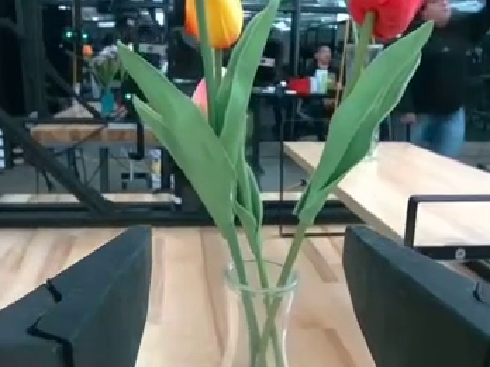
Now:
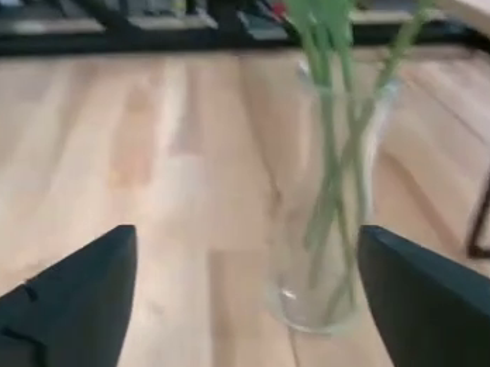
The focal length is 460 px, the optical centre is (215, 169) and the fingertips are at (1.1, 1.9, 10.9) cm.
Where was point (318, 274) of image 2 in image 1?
out of view
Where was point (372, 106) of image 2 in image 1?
[280, 298]
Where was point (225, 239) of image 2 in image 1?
out of view
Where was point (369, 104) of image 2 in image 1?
[278, 298]
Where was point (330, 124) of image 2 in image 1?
[251, 312]
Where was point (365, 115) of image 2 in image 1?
[276, 305]
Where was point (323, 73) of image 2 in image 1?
[242, 276]
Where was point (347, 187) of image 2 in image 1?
[269, 362]
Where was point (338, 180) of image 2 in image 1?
[262, 356]
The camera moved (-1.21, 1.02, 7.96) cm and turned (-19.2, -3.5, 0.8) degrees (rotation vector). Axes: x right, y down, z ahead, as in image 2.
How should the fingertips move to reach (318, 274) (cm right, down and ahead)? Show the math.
In image 1: out of view, so can't triangulate
Estimated depth ≈ 25.1 cm
Right of the camera = (x − centre x) × depth ÷ focal length = (318 − 215) × 25.1 ÷ 460 = 5.6 cm
Down from the camera = (y − centre y) × depth ÷ focal length = (274 − 169) × 25.1 ÷ 460 = 5.7 cm
From the fingertips = (right, down, depth) − fingertips = (5.6, 5.7, 25.1) − (1.1, 1.9, 10.9) = (4.5, 3.8, 14.2) cm
Between the fingers? no
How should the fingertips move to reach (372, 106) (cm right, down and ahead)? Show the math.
In image 1: (280, 298)
Lens distortion: small
Corrected for the turn = (280, 298) rotated by (19.2, 3.5, -0.8) degrees = (307, 140)
Disparity in x = 307 − 372 = -65 px
Pixels from centre = 307 − 215 = 92 px
Depth = (focal length × move right − pixels from centre × move ahead) ÷ disparity = (460 × (-1.21) − 92 × 7.96) ÷ (-65) = (-556.6 − 732.32) ÷ (-65) = -1288.92 ÷ (-65) = 19.8 cm
Right of the camera = (x − centre x) × depth ÷ focal length = (372 − 215) × 19.8 ÷ 460 = 6.8 cm
Down from the camera = (y − centre y) × depth ÷ focal length = (106 − 169) × 19.8 ÷ 460 = -2.7 cm
From the fingertips = (right, down, depth) − fingertips = (6.8, -2.7, 19.8) − (1.1, 1.9, 10.9) = (5.7, -4.6, 8.9) cm
Between the fingers? no
